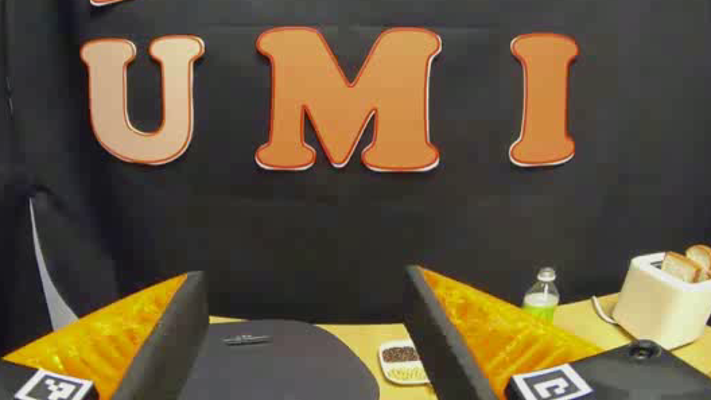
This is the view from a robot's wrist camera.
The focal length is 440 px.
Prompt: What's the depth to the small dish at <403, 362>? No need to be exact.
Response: 0.74 m.

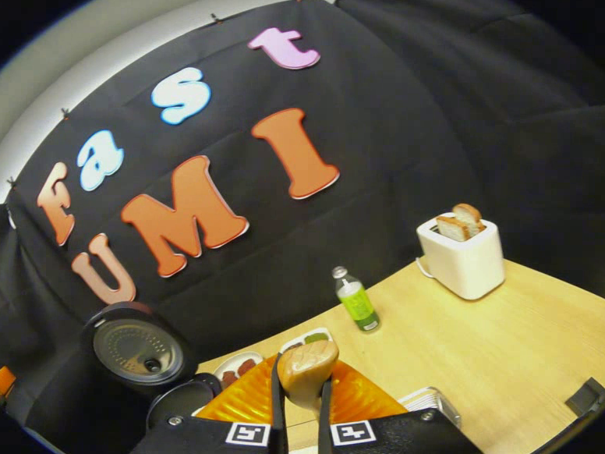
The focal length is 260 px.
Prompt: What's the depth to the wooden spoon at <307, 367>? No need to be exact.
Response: 0.10 m.

